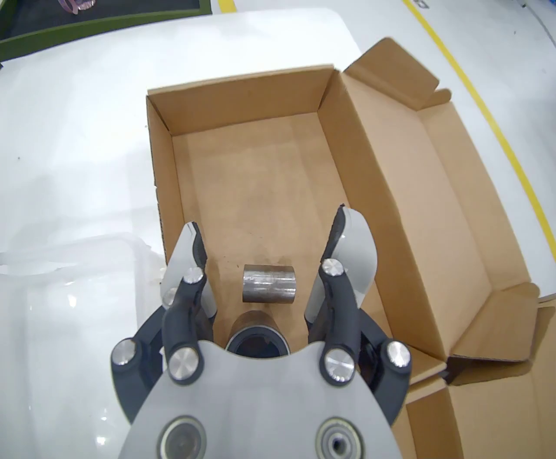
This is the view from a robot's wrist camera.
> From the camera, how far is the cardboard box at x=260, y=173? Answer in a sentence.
Relative to the camera, the cardboard box at x=260, y=173 sits at a depth of 25.9 centimeters.
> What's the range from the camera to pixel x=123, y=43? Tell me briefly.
The depth of pixel x=123, y=43 is 30.2 centimeters.
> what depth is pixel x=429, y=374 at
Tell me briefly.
The camera's distance to pixel x=429, y=374 comes out to 15.4 centimeters.
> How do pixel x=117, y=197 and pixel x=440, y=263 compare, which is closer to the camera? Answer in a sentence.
Of pixel x=117, y=197 and pixel x=440, y=263, the one in front from the camera's view is pixel x=440, y=263.
